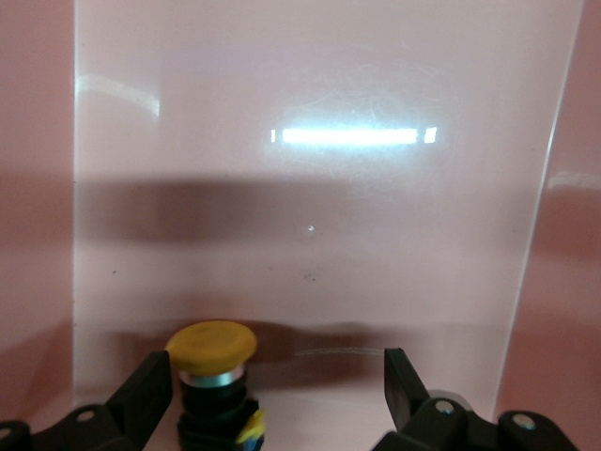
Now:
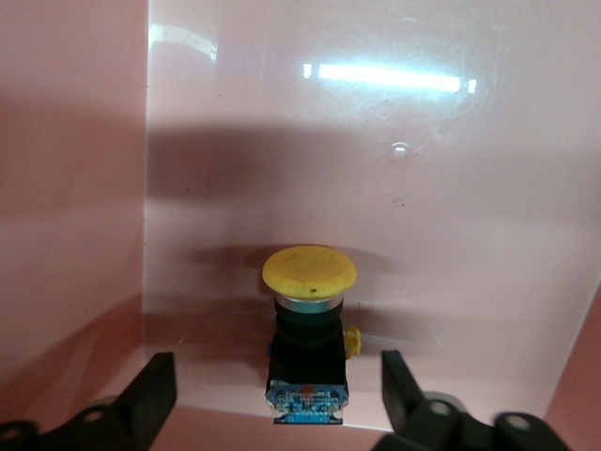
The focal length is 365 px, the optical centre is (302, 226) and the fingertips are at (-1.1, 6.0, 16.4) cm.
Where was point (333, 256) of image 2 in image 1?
[236, 328]
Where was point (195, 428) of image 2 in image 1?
out of view
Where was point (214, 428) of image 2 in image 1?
out of view
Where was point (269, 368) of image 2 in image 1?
[180, 447]
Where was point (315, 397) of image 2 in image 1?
out of view
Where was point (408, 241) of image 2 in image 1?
[318, 313]
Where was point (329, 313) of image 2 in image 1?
[231, 385]
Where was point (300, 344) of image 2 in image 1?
[205, 422]
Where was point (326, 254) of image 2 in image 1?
[230, 327]
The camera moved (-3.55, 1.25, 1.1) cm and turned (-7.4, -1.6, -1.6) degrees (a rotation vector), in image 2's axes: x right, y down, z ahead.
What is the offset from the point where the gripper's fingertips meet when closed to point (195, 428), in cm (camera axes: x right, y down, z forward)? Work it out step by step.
In image 1: out of view, so can't triangulate
Depth by eye ≈ 18.8 cm
Right of the camera = (x - centre x) * depth / focal length = (195 - 302) * 18.8 / 365 = -5.5 cm
Down from the camera = (y - centre y) * depth / focal length = (428 - 226) * 18.8 / 365 = 10.4 cm
Offset = (right, down, depth) - fingertips = (-5.5, 10.4, 18.8) - (-1.1, 6.0, 16.4) = (-4.4, 4.4, 2.4) cm
If I closed now, would that point be between the fingertips? no
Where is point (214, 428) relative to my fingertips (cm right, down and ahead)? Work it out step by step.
In image 1: out of view, so can't triangulate
Depth by eye ≈ 19.0 cm
Right of the camera = (x - centre x) * depth / focal length = (214 - 302) * 19.0 / 365 = -4.6 cm
Down from the camera = (y - centre y) * depth / focal length = (428 - 226) * 19.0 / 365 = 10.5 cm
Offset = (right, down, depth) - fingertips = (-4.6, 10.5, 19.0) - (-1.1, 6.0, 16.4) = (-3.5, 4.5, 2.6) cm
If I closed now, would that point be between the fingertips? no
